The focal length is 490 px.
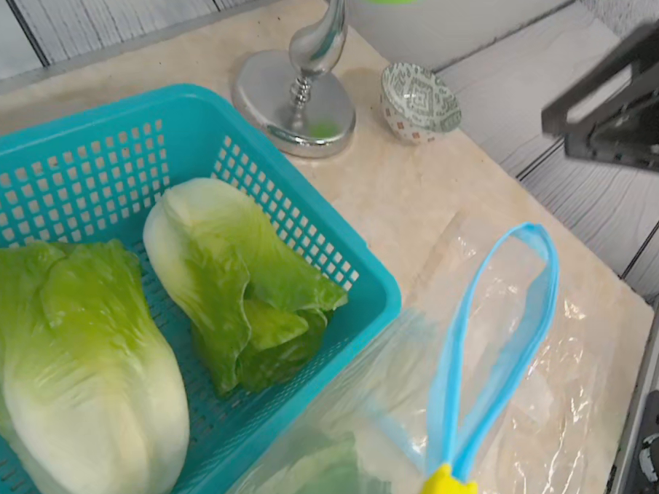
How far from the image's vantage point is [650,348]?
0.59 m

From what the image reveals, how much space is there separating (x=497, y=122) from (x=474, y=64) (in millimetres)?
85

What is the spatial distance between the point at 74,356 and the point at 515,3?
630mm

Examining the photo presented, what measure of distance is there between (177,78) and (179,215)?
0.24 metres

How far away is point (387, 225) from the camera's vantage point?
0.57 m

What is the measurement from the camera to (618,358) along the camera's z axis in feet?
1.90

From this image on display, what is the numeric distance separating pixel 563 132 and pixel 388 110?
396 millimetres

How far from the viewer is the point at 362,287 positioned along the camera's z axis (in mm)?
404

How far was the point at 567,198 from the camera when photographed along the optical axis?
27.60 inches

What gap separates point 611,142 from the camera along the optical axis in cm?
23.4

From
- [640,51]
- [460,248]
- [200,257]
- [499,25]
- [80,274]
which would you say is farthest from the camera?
[499,25]

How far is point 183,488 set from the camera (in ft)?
1.04

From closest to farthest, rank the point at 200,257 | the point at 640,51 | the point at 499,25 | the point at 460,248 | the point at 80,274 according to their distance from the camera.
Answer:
1. the point at 640,51
2. the point at 80,274
3. the point at 200,257
4. the point at 460,248
5. the point at 499,25

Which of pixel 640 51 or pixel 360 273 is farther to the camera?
pixel 360 273

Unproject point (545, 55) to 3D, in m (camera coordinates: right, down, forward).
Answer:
(0.298, -0.243, 0.647)

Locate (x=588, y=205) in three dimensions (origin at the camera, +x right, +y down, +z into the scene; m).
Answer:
(0.391, -0.058, 0.687)

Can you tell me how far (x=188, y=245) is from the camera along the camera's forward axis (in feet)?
1.27

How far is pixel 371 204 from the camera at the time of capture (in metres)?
0.58

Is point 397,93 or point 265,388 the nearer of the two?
point 265,388

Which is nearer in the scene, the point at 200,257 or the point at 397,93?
the point at 200,257

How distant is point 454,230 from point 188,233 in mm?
337

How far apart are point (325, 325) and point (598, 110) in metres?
0.25

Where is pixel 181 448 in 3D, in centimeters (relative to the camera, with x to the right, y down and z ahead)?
(-9.1, 12.2, 32.6)
